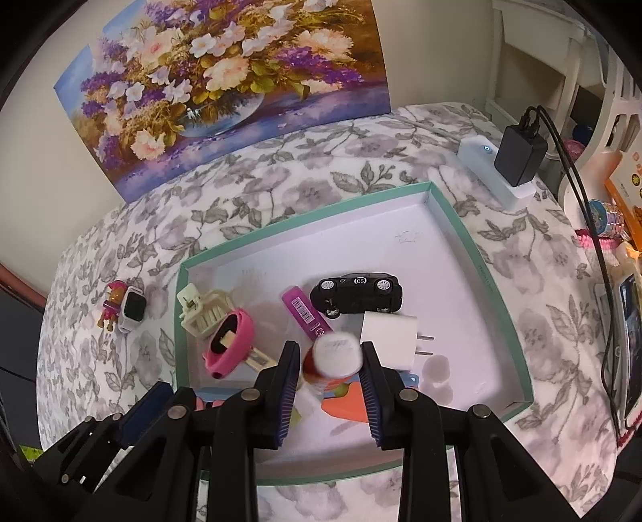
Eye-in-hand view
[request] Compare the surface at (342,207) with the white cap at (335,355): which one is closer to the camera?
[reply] Pretty sure it's the white cap at (335,355).
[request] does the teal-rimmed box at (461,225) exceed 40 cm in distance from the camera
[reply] Nope
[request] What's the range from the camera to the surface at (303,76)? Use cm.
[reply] Approximately 28.1 cm.
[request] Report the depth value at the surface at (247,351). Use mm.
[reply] Somewhere near 195 mm.
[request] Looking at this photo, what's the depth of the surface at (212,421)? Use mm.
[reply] About 70 mm from the camera.
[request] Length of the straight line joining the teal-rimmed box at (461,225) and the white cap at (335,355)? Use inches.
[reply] I get 7.0 in.
